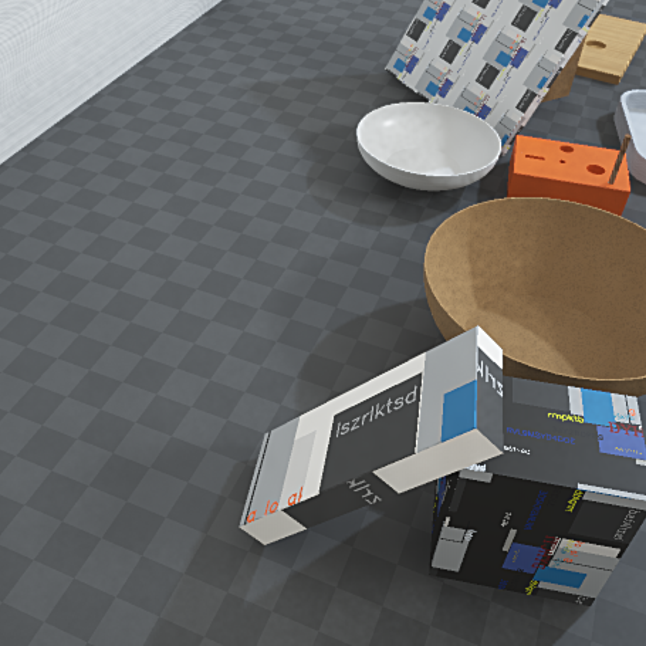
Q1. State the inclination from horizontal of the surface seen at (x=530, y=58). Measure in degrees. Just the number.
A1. 60

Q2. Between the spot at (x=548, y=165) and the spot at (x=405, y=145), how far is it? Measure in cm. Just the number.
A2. 12

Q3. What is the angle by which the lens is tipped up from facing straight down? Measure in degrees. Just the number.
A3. 47

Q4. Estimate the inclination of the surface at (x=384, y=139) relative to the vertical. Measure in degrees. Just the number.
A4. 55

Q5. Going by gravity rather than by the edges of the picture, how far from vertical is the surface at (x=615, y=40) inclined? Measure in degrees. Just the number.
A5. 90

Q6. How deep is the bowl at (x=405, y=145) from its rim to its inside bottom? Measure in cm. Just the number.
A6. 3

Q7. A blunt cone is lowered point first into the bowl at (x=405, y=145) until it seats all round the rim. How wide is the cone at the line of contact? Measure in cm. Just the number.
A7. 11

